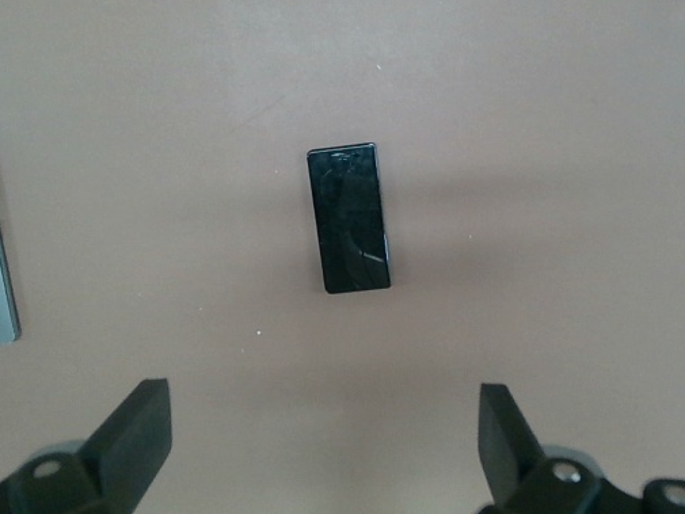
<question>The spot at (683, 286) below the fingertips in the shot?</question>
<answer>No.</answer>
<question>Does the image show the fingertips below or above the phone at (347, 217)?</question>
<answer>In the image, the fingertips are below the phone at (347, 217).</answer>
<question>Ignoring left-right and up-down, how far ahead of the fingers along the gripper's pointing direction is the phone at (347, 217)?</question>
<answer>Still 39.3 cm.</answer>
